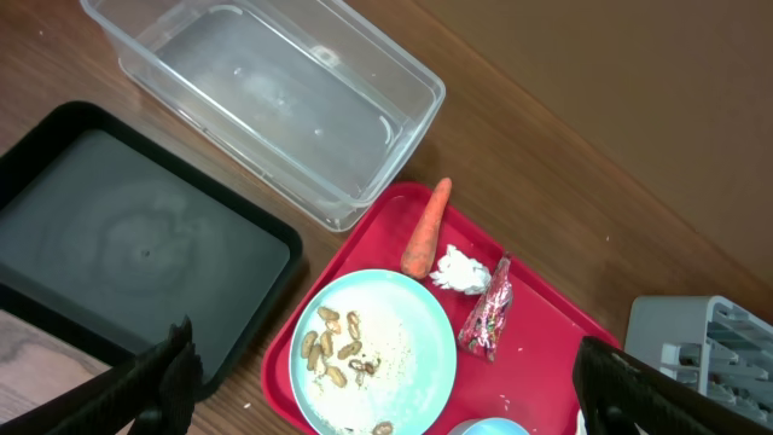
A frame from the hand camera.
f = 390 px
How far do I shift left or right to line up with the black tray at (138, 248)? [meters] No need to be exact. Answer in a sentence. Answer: The sideways correction needed to align the end effector with the black tray at (138, 248) is 0.25 m left.
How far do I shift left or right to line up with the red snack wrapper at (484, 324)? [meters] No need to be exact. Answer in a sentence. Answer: The sideways correction needed to align the end effector with the red snack wrapper at (484, 324) is 0.12 m right.
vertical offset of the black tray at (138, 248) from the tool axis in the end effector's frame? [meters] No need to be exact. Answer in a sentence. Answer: For the arm to point straight at the black tray at (138, 248), its up/down shift in the gripper's frame is 0.13 m down.
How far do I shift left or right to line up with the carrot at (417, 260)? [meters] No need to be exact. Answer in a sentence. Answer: The sideways correction needed to align the end effector with the carrot at (417, 260) is 0.03 m right.
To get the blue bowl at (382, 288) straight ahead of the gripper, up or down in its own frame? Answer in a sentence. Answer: For pointing at the blue bowl at (382, 288), the required vertical shift in the gripper's own frame is down.
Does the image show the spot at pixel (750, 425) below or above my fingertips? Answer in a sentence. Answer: The spot at pixel (750, 425) appears below the fingertips in the image.
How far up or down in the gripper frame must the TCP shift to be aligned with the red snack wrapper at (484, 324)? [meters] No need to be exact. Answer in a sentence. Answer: The up/down move of the end effector in its own frame that lines it up with the red snack wrapper at (484, 324) is 0.26 m down.
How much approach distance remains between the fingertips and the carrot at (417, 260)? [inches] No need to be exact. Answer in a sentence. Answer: Looking down the gripper's axis, the fingertips are behind the carrot at (417, 260) by 12 in.
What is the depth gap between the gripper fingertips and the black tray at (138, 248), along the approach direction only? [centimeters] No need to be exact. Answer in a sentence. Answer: The black tray at (138, 248) lies ahead of the gripper tips, along the gripper axis, by 27 cm.
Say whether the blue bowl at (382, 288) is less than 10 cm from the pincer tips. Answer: no
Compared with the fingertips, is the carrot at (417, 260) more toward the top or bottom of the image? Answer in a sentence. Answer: The carrot at (417, 260) is nearer the top of the image than the fingertips.
